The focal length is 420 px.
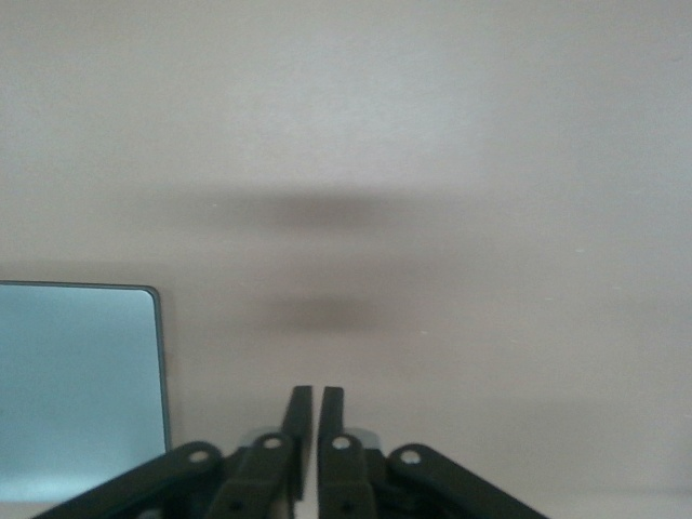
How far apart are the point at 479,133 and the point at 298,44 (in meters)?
0.15

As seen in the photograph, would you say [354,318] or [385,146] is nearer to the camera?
[385,146]

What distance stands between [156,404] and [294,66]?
0.31 m

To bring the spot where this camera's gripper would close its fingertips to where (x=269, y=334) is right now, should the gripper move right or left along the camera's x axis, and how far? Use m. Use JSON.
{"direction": "left", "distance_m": 0.057}

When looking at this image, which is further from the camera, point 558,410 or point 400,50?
point 558,410

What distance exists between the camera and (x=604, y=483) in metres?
0.41

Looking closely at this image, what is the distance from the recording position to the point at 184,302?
352 millimetres

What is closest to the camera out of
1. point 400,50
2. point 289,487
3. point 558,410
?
point 289,487

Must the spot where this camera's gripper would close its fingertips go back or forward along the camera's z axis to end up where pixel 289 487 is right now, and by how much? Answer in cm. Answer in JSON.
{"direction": "back", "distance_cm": 4.8}

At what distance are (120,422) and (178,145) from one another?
0.25 meters

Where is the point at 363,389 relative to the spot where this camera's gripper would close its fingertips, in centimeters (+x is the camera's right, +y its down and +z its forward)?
(2.4, 5.6, 21.2)

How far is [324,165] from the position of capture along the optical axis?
329 millimetres

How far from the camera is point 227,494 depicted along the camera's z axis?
8.9cm

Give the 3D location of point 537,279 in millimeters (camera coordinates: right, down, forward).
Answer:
(161, 16, 355)

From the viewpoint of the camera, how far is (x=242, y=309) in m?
0.35

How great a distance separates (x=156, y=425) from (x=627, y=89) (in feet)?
1.58

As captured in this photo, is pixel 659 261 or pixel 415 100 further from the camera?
pixel 659 261

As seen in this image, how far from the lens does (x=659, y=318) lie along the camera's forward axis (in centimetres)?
36.6

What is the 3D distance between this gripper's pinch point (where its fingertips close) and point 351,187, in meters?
0.21

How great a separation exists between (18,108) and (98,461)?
0.31 meters

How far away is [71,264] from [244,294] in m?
0.14

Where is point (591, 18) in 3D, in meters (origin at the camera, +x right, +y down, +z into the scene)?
(0.181, -0.180, 0.308)

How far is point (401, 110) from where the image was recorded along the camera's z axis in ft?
1.05

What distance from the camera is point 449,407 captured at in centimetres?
38.2

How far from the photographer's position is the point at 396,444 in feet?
1.28

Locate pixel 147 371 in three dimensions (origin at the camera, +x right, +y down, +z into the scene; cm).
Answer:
(-17.3, 9.5, 35.8)

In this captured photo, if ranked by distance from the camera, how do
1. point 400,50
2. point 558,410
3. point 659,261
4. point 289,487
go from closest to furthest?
point 289,487, point 400,50, point 659,261, point 558,410
